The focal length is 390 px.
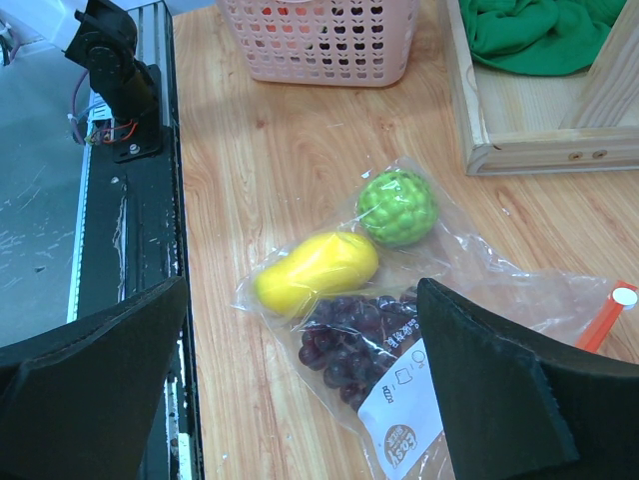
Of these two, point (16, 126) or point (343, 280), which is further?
point (16, 126)

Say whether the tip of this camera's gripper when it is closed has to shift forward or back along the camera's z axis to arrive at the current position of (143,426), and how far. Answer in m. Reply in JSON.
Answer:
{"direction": "back", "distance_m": 0.034}

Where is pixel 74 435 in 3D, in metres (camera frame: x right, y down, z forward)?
(-0.052, 0.042, 0.082)

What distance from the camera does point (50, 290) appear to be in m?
0.445

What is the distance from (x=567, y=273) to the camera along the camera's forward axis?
14.69 inches

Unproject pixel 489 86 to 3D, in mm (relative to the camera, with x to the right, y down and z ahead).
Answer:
(226, -196, 502)

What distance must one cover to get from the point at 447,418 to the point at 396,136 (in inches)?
16.55

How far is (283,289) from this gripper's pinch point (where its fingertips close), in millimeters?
206

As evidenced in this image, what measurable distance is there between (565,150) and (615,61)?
0.094 meters

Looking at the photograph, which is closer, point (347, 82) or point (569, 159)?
point (569, 159)

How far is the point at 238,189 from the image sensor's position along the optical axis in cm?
48.5

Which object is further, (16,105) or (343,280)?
(16,105)

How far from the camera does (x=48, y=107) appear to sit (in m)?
0.623

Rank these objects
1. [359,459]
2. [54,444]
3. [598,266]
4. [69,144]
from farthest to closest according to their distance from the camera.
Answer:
[69,144]
[598,266]
[359,459]
[54,444]

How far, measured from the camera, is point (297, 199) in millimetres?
464

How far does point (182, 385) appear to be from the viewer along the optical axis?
1.226 feet

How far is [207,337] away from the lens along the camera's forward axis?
1.290ft

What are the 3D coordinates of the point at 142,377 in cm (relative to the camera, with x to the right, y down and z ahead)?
(-5.1, 4.1, 11.3)

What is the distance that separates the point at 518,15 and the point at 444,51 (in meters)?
0.102

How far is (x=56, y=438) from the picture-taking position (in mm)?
77

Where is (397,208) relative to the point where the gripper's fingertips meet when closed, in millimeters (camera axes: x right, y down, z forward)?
(81, -46, 206)

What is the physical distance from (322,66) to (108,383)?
49.8 cm

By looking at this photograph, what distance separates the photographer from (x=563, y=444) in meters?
0.064

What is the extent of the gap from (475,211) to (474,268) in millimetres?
69

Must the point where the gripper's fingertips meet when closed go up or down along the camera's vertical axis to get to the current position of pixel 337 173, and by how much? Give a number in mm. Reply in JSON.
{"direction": "up", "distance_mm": 97}

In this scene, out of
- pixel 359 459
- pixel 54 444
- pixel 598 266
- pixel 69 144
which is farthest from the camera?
pixel 69 144

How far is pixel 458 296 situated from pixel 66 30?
0.522 m
